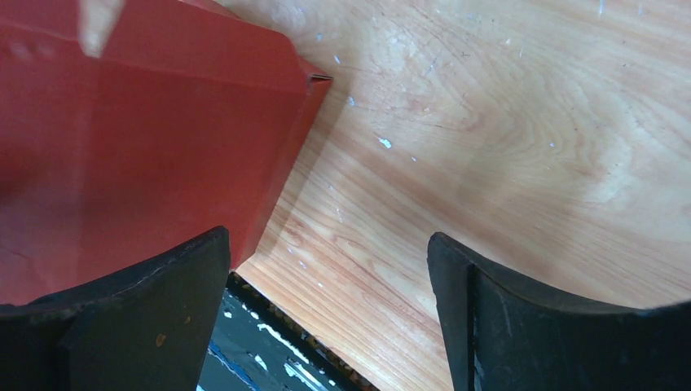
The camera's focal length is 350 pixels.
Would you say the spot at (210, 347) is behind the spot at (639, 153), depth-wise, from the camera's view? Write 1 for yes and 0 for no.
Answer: 1
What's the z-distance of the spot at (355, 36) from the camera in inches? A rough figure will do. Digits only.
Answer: 6
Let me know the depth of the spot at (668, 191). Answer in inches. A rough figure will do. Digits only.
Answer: 5
